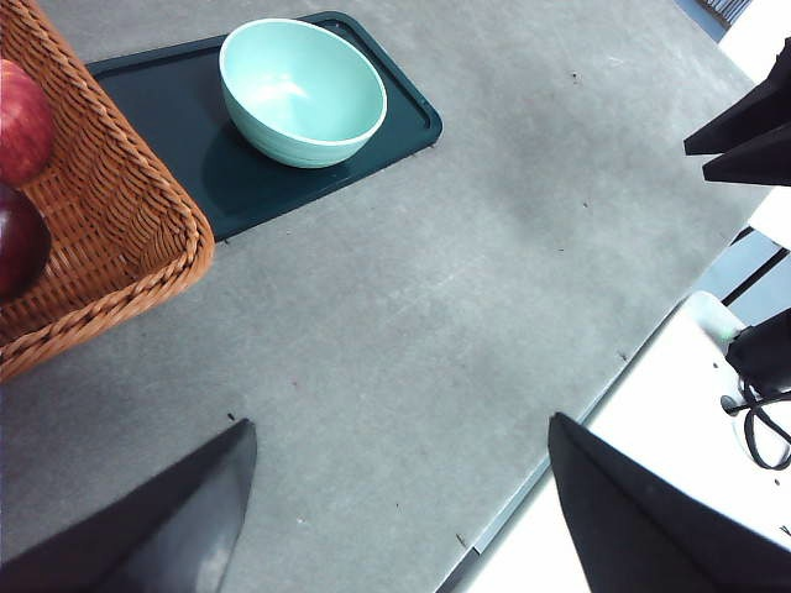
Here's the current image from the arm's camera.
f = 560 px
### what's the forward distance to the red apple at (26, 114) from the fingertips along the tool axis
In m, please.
0.206

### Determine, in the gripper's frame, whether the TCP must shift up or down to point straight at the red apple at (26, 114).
up

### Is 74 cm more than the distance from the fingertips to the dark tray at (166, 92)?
Yes

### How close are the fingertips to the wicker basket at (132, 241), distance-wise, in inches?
10.8

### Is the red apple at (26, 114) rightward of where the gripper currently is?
No

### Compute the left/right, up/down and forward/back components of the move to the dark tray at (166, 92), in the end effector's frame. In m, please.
0.180 to the left, 0.067 up and 0.346 forward

